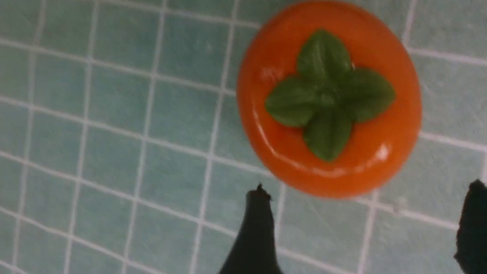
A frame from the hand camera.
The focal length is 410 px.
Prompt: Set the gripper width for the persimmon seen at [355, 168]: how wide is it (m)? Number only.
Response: 0.081

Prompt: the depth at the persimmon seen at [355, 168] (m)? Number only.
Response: 0.182

